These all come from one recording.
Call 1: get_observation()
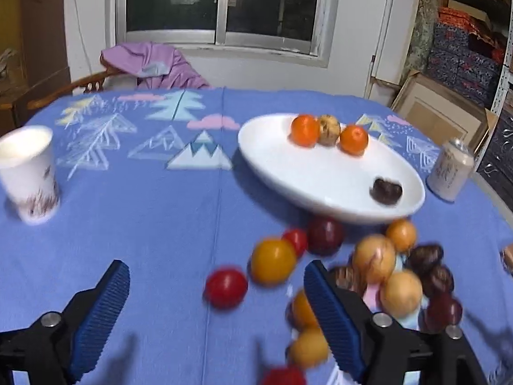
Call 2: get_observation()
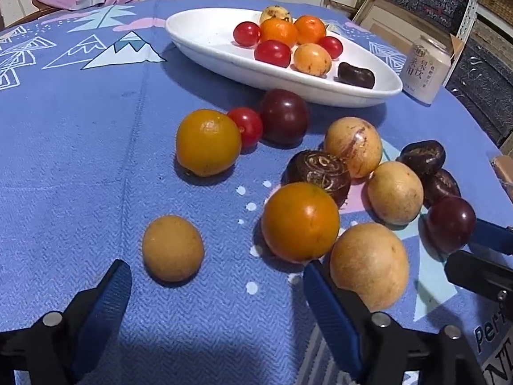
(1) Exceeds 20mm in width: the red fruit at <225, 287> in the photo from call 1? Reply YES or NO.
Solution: YES
